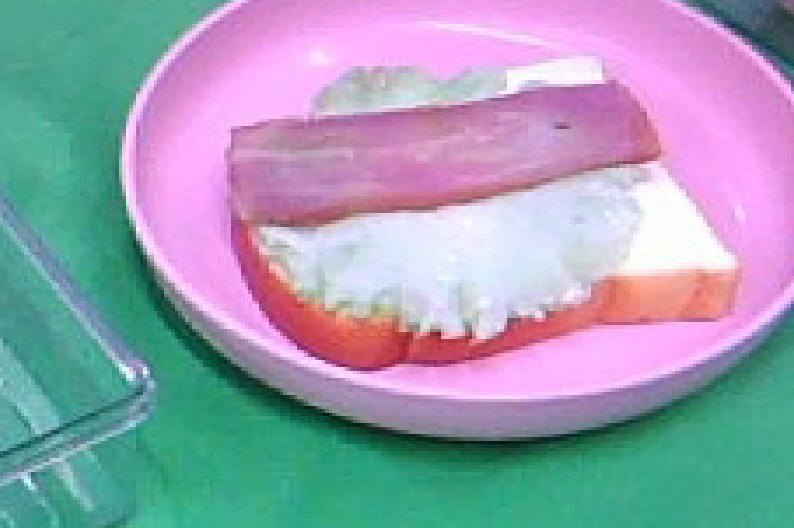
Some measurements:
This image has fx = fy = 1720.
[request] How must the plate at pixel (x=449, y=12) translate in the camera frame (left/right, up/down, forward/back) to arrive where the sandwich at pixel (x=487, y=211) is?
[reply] Right 0.0 centimetres, down 8.0 centimetres, back 8.1 centimetres
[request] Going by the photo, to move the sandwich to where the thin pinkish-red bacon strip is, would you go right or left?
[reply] Left
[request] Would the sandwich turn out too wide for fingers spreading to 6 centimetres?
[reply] Yes
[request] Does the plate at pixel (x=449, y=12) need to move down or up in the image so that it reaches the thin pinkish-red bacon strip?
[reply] Down
